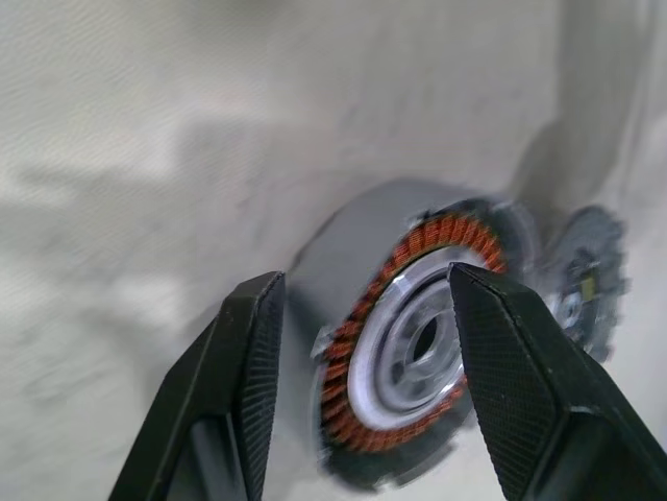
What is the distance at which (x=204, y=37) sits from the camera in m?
0.086

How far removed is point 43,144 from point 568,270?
17.6 cm

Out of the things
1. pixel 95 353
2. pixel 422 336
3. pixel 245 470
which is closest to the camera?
pixel 245 470

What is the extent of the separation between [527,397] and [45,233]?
0.092 metres

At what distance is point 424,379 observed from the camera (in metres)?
0.127

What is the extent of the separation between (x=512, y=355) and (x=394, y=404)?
0.060m

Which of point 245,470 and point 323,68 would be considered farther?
point 323,68

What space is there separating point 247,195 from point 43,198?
4.2 centimetres

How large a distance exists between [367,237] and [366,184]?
0.063ft

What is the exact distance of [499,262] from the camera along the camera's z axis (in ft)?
0.441

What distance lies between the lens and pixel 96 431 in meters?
0.093

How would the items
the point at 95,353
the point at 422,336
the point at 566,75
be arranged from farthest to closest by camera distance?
1. the point at 566,75
2. the point at 422,336
3. the point at 95,353

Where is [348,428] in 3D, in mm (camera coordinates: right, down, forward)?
(6, 49, 112)

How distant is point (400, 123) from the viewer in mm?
120

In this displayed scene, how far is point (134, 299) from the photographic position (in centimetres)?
9.1

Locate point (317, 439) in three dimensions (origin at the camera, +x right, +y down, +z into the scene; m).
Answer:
(-0.003, 0.050, 0.107)

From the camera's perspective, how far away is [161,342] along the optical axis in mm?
97

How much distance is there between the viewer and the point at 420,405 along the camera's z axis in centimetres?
12.9

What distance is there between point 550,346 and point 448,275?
0.153 feet

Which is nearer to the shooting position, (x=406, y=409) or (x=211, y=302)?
(x=211, y=302)

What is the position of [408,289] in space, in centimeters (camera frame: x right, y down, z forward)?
(2.2, 1.1, 11.0)

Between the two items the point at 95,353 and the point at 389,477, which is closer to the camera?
the point at 95,353

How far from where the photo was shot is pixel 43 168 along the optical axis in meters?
0.077
